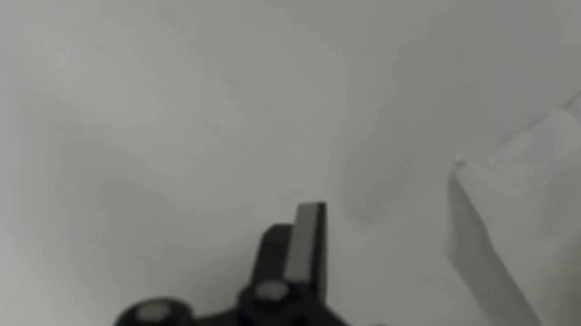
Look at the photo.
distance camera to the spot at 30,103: 17.5 cm.
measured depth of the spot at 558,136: 17.3 cm.
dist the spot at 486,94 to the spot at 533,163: 2.2 cm.
